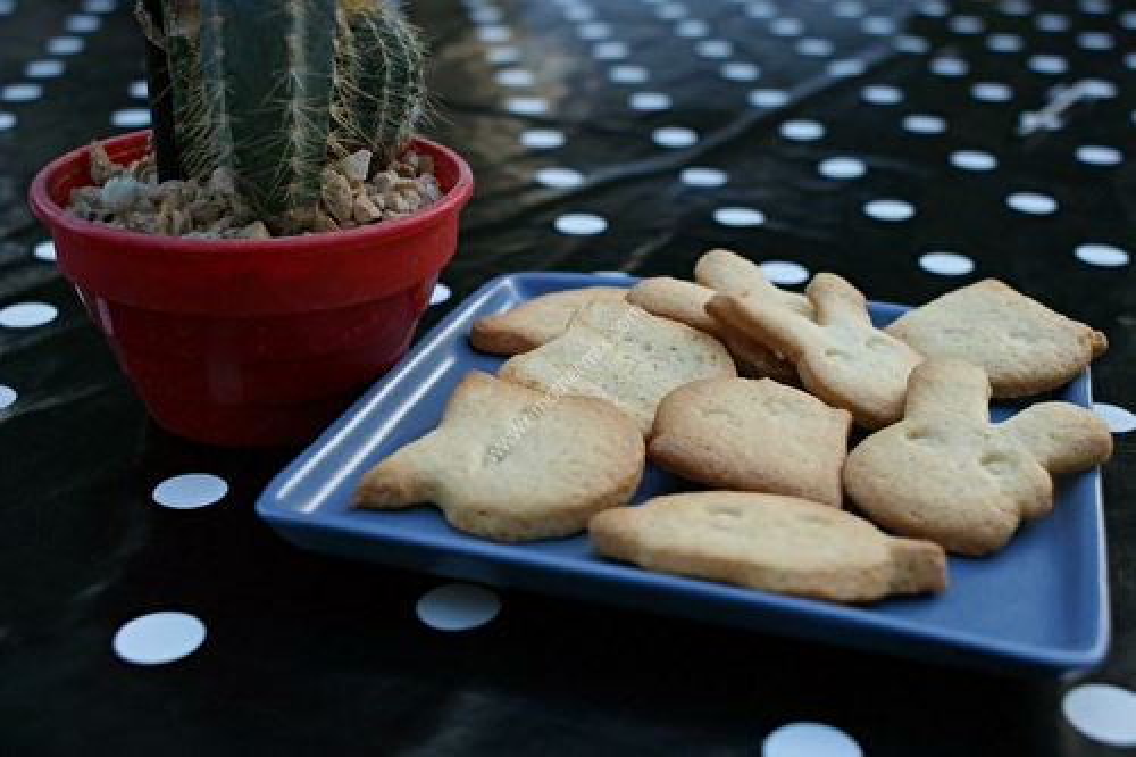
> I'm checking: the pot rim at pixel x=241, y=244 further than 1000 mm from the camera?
no
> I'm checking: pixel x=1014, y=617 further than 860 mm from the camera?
no
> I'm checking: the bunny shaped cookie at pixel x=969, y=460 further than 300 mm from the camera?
yes
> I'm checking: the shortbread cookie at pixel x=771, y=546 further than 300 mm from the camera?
yes
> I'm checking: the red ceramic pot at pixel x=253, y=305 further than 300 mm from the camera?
yes
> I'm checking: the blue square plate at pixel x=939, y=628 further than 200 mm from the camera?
yes
